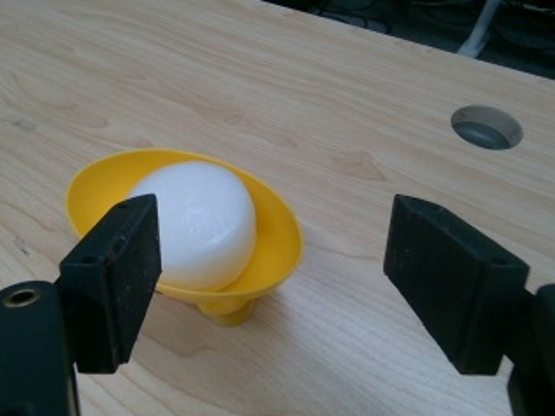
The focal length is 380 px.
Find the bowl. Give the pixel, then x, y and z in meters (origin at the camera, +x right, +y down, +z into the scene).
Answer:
(92, 186), at (-0.101, -0.012, 0.198)

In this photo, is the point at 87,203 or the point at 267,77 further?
the point at 267,77

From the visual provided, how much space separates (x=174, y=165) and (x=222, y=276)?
6.3 centimetres

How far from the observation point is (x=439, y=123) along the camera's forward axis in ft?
0.994

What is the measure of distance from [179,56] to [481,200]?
0.940ft

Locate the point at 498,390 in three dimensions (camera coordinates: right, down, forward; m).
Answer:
(0.105, 0.088, 0.190)

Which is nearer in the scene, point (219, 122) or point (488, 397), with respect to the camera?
point (488, 397)

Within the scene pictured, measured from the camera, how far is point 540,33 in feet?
5.160

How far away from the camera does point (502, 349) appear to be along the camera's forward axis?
76mm

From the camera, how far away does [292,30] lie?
0.383m

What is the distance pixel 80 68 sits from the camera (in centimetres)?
34.7

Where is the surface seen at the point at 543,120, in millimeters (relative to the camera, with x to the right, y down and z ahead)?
(203, -67, 307)

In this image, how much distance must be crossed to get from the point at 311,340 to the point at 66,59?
0.350 m

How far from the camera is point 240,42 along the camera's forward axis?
0.371m

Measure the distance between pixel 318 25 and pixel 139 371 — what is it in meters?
0.356

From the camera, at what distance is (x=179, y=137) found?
0.954 feet

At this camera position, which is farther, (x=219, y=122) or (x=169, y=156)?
(x=219, y=122)

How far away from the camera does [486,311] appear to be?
7.3cm
